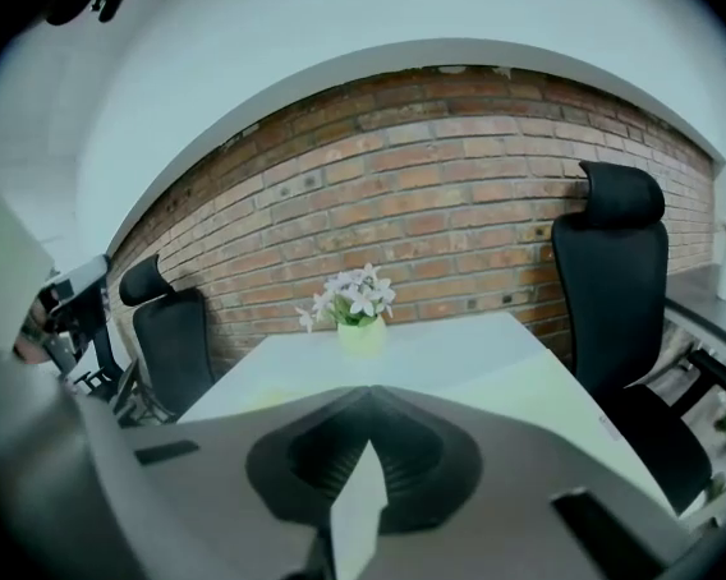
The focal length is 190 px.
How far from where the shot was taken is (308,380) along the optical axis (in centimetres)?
41.9

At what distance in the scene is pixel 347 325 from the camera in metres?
0.470

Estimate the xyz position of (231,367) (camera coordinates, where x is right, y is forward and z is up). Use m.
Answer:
(-0.655, 0.819, -0.385)

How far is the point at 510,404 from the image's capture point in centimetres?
24.2

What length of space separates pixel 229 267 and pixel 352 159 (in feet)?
1.866

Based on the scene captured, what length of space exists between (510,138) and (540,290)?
437mm

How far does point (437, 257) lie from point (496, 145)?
347 millimetres

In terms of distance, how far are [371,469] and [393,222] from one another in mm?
522

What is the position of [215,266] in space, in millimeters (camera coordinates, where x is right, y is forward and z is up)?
(-581, 651, 93)

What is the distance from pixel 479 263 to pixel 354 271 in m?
0.340

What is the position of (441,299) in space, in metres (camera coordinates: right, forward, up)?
(0.224, 0.523, -0.027)

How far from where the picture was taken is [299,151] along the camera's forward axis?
1.539 ft

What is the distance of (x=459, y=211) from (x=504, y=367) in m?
0.381

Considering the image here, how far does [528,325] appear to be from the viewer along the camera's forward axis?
0.484m

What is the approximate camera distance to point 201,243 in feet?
2.086

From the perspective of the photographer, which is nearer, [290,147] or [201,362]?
[290,147]

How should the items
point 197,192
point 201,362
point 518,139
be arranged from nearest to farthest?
point 518,139
point 197,192
point 201,362

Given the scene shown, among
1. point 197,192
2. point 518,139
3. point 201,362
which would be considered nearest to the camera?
point 518,139

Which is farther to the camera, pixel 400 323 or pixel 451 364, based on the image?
pixel 400 323

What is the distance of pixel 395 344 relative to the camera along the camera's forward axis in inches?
19.14

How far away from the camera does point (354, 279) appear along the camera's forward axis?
484 mm

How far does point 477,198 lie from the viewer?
1.386 feet

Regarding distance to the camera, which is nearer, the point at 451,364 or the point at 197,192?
the point at 451,364
